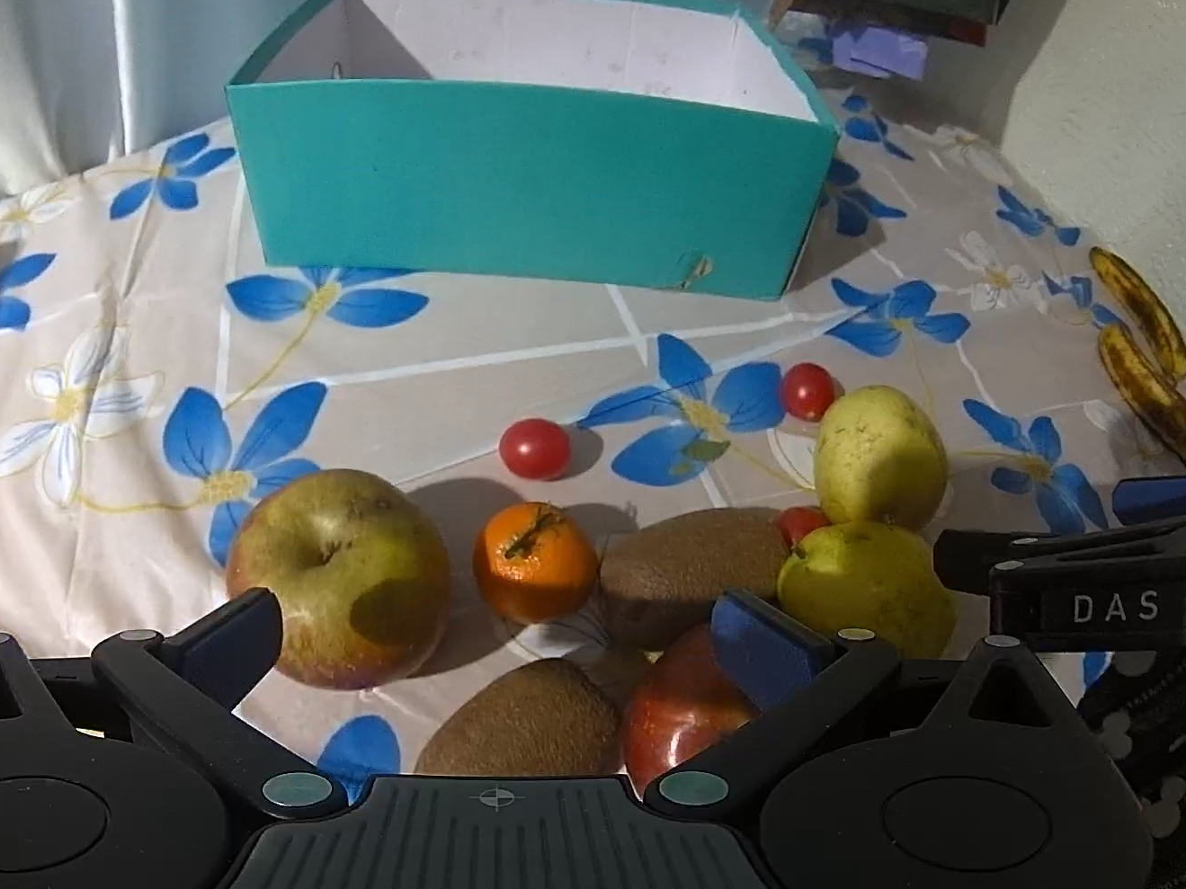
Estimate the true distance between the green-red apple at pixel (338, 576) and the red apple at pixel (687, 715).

approximately 10.3cm

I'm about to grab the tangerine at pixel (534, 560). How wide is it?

approximately 4.0cm

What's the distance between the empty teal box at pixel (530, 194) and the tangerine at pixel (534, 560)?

approximately 17.9cm

